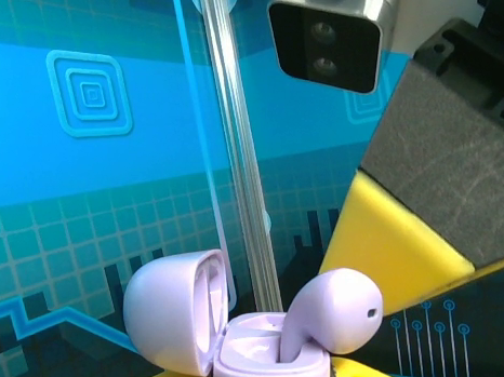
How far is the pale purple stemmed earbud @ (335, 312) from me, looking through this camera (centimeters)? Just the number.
7.2
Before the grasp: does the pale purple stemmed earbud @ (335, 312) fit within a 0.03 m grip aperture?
yes
